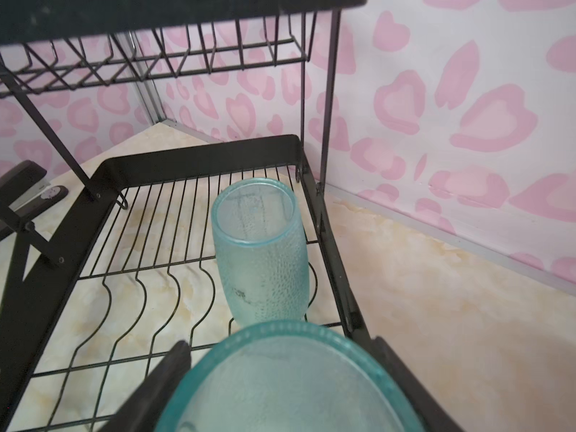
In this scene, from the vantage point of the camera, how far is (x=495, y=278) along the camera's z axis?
273 millimetres

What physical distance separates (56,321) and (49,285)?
0.033m

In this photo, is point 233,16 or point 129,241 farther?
point 129,241

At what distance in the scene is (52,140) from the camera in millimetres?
244

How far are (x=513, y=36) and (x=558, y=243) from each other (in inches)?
8.11

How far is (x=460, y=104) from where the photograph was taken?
25.5 cm

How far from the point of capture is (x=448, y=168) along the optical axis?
295 mm

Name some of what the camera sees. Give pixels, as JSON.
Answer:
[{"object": "black wire two-tier dish rack", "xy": [201, 149]}]

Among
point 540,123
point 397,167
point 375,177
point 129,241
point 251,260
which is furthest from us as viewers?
point 375,177

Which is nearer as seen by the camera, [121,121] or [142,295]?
[142,295]

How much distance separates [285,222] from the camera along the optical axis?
0.486 feet

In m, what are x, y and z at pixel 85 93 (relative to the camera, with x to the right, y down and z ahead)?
(-0.422, -0.240, 0.483)

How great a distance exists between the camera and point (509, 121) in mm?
241

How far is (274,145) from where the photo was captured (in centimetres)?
35.7

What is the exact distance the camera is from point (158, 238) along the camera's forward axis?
0.982 feet

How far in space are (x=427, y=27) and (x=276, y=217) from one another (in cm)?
23.3

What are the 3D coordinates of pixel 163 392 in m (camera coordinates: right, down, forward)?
(-0.035, 0.046, 0.065)

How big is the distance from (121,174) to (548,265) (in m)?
0.560
